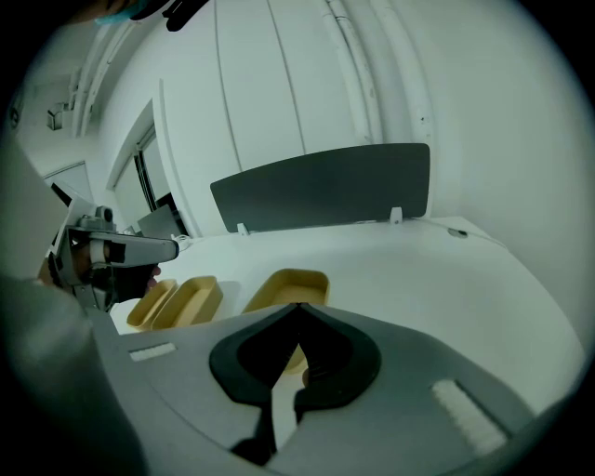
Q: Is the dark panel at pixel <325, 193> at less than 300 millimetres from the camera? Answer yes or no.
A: No.
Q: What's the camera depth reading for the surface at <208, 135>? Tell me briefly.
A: Its depth is about 523 millimetres.
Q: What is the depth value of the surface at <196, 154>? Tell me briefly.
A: Looks like 579 millimetres.
